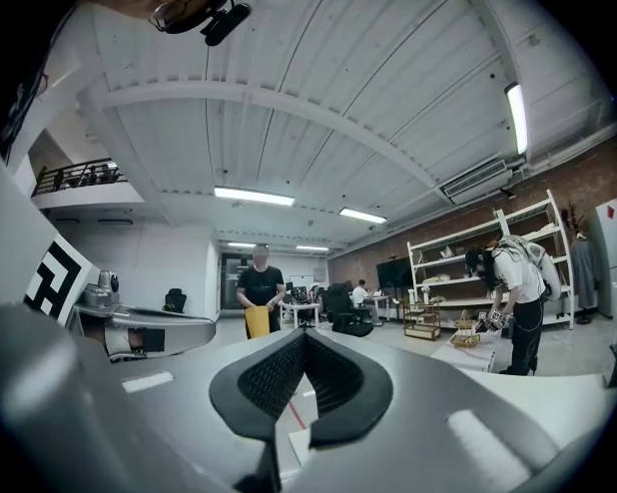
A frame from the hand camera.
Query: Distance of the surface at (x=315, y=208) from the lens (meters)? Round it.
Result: Approximately 3.27 m.
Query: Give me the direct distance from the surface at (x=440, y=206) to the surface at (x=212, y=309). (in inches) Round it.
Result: Approximately 258 in.
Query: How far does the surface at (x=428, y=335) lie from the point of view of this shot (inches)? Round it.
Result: Approximately 78 in.
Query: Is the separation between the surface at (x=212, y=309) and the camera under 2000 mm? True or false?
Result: False.
